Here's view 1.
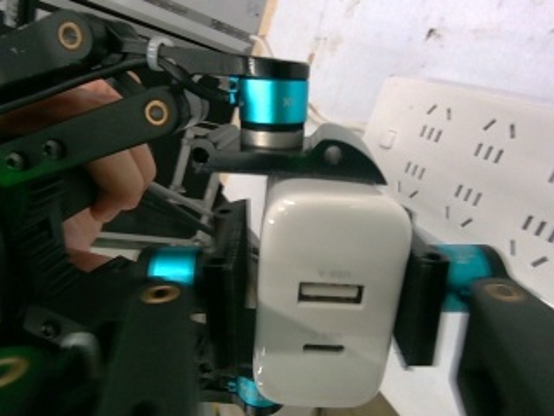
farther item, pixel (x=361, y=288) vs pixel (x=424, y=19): Pixel (x=424, y=19).
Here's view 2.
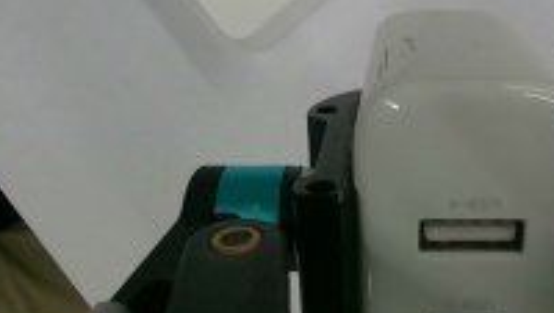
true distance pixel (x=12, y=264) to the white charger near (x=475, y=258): 441 mm.
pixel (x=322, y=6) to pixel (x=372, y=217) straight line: 205 mm.
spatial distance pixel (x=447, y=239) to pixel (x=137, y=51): 236 mm.
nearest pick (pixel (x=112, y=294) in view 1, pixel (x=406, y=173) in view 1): Pixel (x=112, y=294) in view 1.
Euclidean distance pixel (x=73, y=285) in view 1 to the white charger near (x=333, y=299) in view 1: 63 mm.
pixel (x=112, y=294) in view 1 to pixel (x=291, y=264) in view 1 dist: 43 mm.
